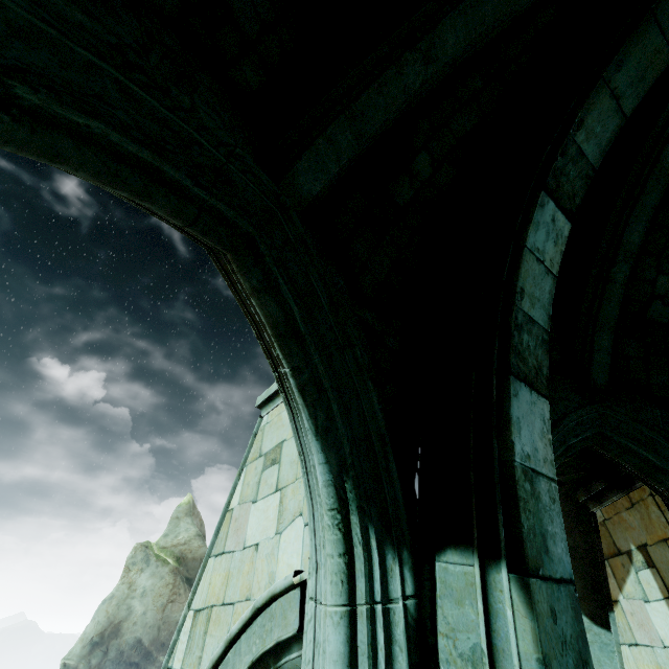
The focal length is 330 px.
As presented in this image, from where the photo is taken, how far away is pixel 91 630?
31.7 m

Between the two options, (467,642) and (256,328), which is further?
(256,328)

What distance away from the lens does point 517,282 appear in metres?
2.01

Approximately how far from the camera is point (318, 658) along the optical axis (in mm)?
1440

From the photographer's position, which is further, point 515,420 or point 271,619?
point 271,619

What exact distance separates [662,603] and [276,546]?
4.38 m

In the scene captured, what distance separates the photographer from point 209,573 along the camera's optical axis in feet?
11.1

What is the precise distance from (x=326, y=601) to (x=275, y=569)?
1252 mm

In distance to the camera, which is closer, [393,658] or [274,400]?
[393,658]

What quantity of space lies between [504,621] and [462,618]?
6.2 inches

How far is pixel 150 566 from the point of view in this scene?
3656 cm

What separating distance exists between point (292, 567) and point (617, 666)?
5152 mm

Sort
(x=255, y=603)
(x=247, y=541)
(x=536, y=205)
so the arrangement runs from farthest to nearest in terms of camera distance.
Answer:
(x=247, y=541), (x=255, y=603), (x=536, y=205)

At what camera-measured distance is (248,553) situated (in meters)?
2.95

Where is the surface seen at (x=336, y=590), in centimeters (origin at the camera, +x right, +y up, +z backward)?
(1, -111, -145)

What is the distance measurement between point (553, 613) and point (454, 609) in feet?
1.25

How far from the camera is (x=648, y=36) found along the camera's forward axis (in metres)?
2.17

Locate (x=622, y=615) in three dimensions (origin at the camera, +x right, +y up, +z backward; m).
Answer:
(3.64, -3.54, -4.22)

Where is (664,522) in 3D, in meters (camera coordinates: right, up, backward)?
(3.60, -2.05, -3.65)

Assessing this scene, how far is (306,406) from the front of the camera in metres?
1.72

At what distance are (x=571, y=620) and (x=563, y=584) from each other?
119mm

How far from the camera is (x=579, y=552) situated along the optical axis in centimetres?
502

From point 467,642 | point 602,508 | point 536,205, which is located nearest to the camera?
point 467,642
